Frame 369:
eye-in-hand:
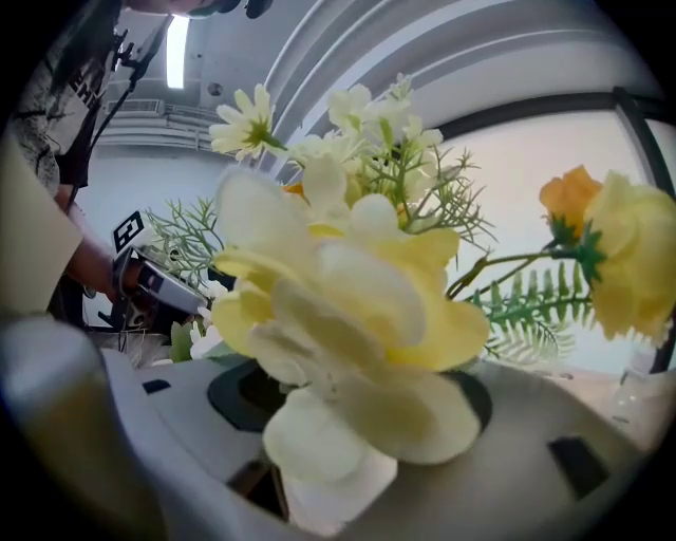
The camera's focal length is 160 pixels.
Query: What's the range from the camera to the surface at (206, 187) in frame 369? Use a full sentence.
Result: Judging by eye, the surface at (206, 187) in frame 369 is 1.84m from the camera.
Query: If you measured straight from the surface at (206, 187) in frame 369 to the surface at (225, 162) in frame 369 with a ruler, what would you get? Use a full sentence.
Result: The vector from the surface at (206, 187) in frame 369 to the surface at (225, 162) in frame 369 has a length of 0.52m.
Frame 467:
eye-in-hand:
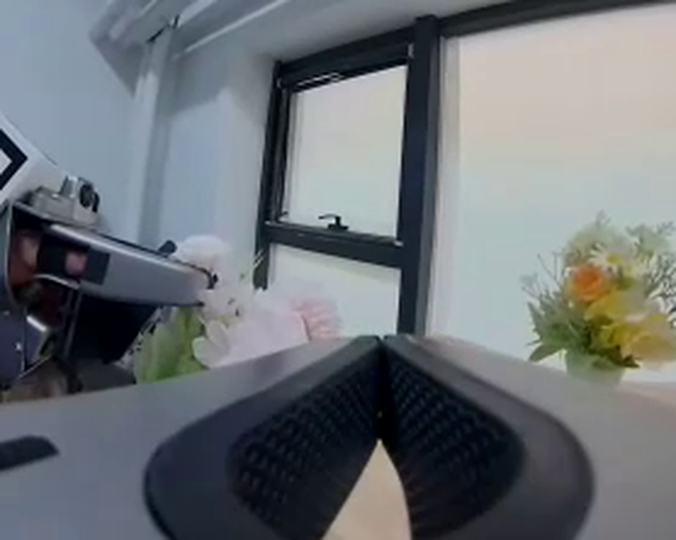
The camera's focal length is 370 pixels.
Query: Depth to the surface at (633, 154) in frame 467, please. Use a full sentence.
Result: Along the camera's viewing axis, the surface at (633, 154) in frame 467 is 0.81m out.
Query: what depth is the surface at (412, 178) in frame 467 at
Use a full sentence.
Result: The scene depth at the surface at (412, 178) in frame 467 is 1.24m.
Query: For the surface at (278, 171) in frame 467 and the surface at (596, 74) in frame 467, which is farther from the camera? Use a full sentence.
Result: Of the pair the surface at (278, 171) in frame 467 and the surface at (596, 74) in frame 467, the one farther out is the surface at (278, 171) in frame 467.
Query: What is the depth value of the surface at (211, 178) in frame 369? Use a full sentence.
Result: Looking through the camera, the surface at (211, 178) in frame 369 is about 1.87m away.
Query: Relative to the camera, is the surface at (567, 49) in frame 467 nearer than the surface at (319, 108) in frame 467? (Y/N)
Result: Y
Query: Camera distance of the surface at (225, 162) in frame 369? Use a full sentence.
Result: The distance between the camera and the surface at (225, 162) in frame 369 comes out to 1.95m.
